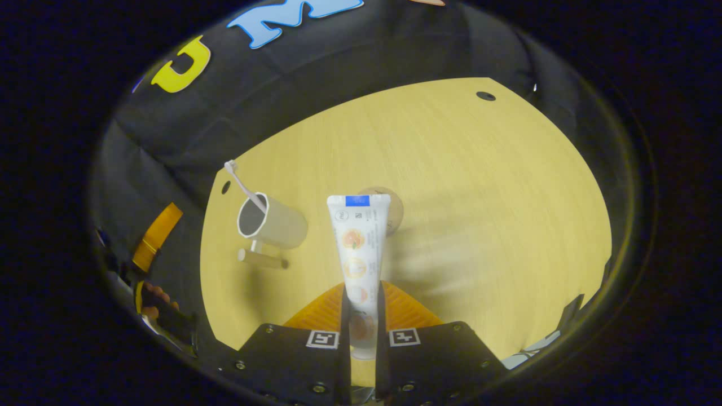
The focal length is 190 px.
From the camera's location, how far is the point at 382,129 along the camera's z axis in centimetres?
38.1

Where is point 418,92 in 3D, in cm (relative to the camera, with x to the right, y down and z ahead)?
(16.4, -38.0, 40.8)

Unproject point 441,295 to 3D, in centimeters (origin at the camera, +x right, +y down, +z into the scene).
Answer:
(10.8, 13.5, 20.1)

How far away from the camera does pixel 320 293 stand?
10.24 inches

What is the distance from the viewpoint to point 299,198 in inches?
14.56

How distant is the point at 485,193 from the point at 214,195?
34.26 inches

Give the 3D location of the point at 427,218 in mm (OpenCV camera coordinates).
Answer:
(99, 19, 259)

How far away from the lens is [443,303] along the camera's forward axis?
0.639 feet

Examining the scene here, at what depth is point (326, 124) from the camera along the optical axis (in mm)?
474

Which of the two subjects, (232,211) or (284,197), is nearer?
(284,197)

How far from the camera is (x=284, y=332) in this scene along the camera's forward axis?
0.060 m

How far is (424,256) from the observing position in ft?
0.773

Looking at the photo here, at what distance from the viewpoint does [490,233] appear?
21.3 centimetres

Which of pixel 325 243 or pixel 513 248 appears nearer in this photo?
pixel 513 248

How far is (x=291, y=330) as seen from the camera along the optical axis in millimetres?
63

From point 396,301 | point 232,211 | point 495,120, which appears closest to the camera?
point 396,301

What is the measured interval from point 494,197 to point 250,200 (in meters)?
0.403

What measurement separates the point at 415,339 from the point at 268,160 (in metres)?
0.588

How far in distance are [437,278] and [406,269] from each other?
4.7 cm

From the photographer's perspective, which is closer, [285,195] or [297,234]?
[297,234]

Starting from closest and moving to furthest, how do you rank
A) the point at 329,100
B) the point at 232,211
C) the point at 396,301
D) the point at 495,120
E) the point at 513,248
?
the point at 396,301 → the point at 513,248 → the point at 495,120 → the point at 232,211 → the point at 329,100

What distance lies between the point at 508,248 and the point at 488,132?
26.8cm

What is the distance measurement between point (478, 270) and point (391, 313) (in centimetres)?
18.1
